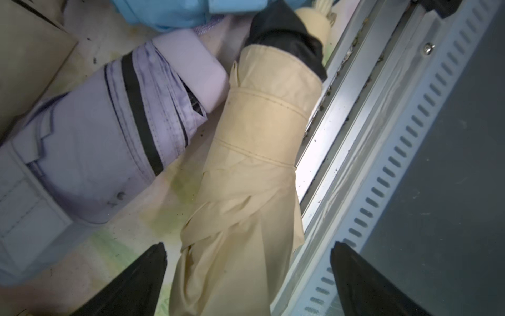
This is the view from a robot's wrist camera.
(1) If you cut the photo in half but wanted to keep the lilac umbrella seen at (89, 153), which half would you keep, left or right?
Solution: Left.
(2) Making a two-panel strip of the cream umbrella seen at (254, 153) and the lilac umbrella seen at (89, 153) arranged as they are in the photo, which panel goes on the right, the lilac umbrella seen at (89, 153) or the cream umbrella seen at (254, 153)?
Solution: The cream umbrella.
